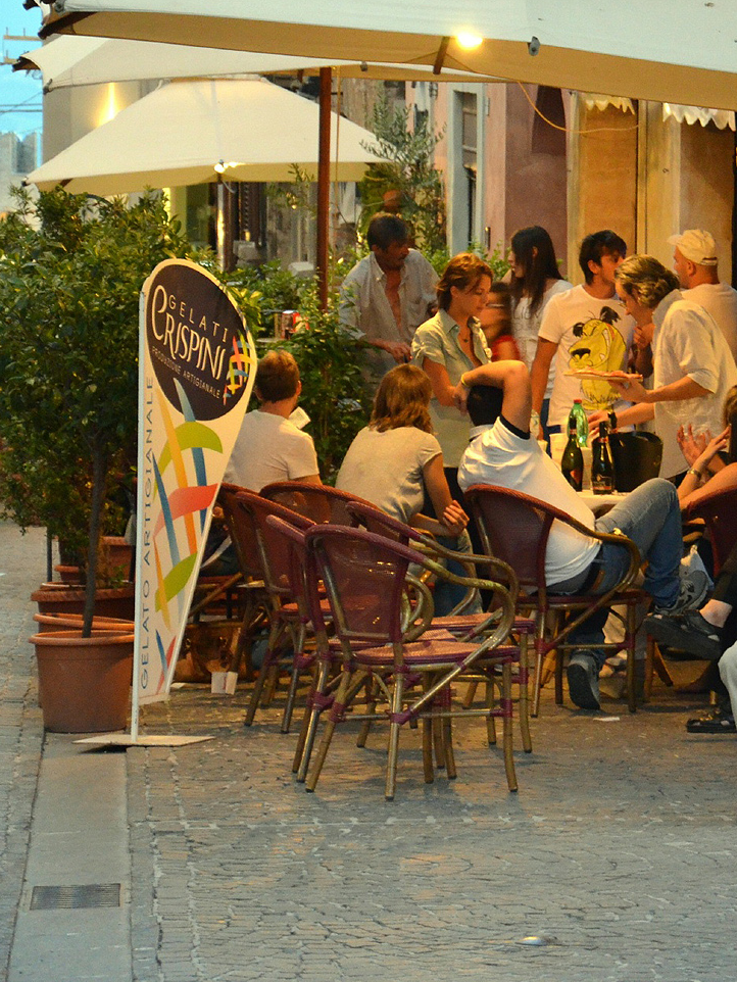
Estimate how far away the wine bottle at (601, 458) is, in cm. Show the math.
Opposite edges: (603, 430), (603, 493)
True size ~ 28.7 cm
Apparent size = 493 - 430 = 63 px
Focal length ~ 3560 px
Depth = focal length * true size / apparent size = 3560 * 28.7 / 63 = 1621.8 cm
